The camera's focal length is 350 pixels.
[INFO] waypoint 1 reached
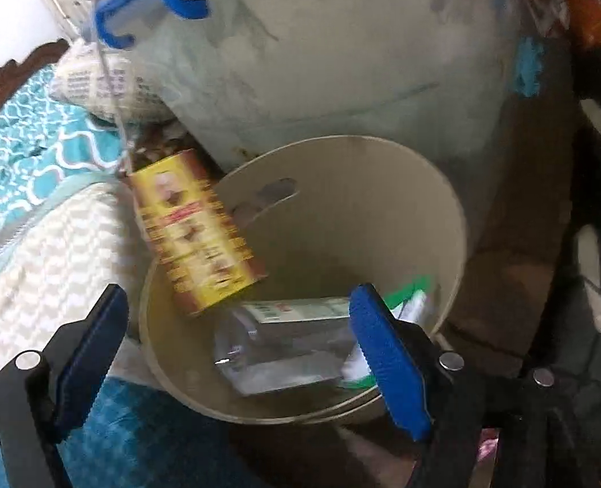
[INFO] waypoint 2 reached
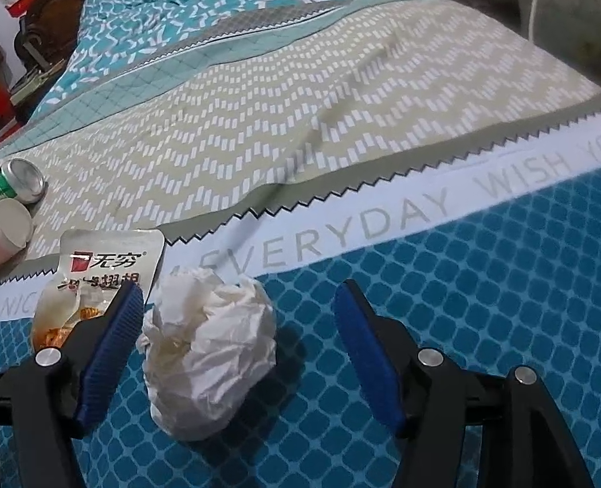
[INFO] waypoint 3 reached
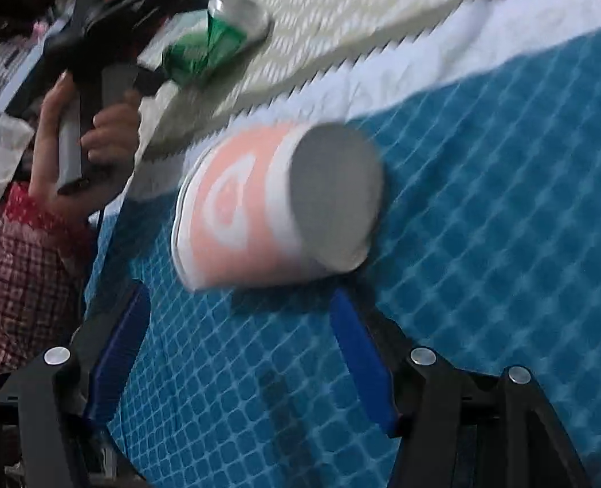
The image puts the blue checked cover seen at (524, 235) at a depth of 10 cm.
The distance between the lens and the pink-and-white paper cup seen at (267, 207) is 11 cm.
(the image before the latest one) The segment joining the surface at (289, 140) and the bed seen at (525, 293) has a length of 18 cm.
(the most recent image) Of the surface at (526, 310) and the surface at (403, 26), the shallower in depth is the surface at (526, 310).
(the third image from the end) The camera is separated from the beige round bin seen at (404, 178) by 24 cm.
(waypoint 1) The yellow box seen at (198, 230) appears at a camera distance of 25 cm.
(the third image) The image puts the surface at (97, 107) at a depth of 23 cm.
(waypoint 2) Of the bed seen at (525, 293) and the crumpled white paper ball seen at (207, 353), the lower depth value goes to the crumpled white paper ball.
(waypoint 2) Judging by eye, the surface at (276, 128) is 26 cm from the camera.
